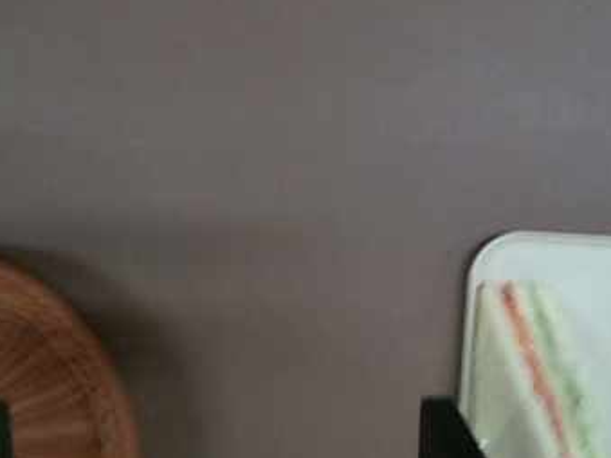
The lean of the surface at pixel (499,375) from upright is 14°.
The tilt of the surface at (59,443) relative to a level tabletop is 4°.
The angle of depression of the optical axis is 82°.
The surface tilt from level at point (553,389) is 50°.
